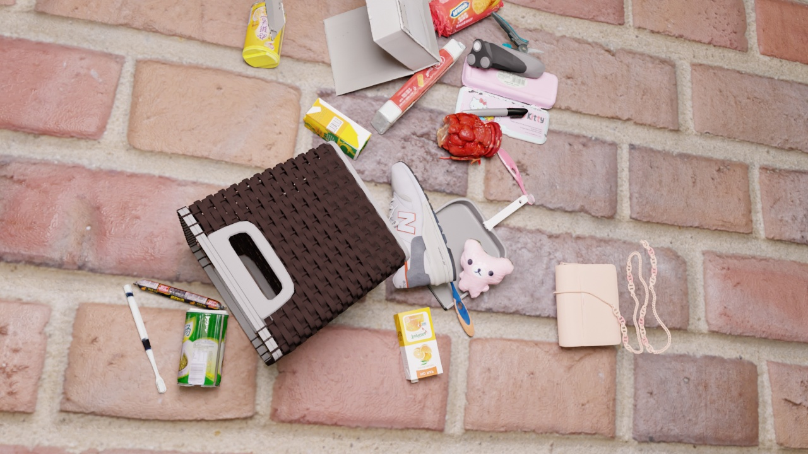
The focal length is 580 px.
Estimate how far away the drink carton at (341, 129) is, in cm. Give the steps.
Edge pixels: (308, 109), (363, 147)
Actual size across the view ≈ 12.3 cm
Size in pixels = sqrt((363 - 308)^2 + (147 - 109)^2) = 67 px
Distance from the camera = focal length * actual size / size in pixels = 580 * 12.3 / 67 = 106.5 cm
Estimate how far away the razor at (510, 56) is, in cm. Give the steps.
Edge pixels: (469, 51), (543, 71)
Actual size across the view ≈ 15.1 cm
Size in pixels = sqrt((543 - 469)^2 + (71 - 51)^2) = 77 px
Distance from the camera = focal length * actual size / size in pixels = 580 * 15.1 / 77 = 113.7 cm
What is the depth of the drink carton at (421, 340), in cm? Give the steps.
Edge pixels: (410, 310), (425, 377)
Actual size across the view ≈ 12.1 cm
Size in pixels = sqrt((425 - 410)^2 + (377 - 310)^2) = 69 px
Distance from the camera = focal length * actual size / size in pixels = 580 * 12.1 / 69 = 101.7 cm
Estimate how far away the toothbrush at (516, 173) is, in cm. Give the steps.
Edge pixels: (499, 148), (534, 203)
Actual size across the view ≈ 13.0 cm
Size in pixels = sqrt((534 - 499)^2 + (203 - 148)^2) = 65 px
Distance from the camera = focal length * actual size / size in pixels = 580 * 13.0 / 65 = 116.0 cm
